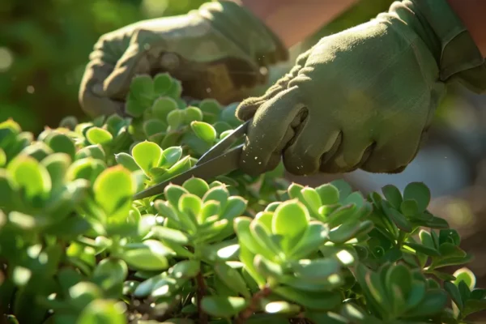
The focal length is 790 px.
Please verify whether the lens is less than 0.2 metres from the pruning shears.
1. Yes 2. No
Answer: 2
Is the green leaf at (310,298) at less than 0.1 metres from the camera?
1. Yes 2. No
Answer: 2
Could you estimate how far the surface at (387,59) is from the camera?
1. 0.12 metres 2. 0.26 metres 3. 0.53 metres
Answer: 3
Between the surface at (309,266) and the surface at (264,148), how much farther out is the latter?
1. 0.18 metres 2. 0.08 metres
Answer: 1
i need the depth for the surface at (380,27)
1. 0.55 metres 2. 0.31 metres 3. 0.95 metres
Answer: 1
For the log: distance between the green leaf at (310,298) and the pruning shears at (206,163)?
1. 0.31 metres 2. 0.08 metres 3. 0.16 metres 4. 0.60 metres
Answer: 3
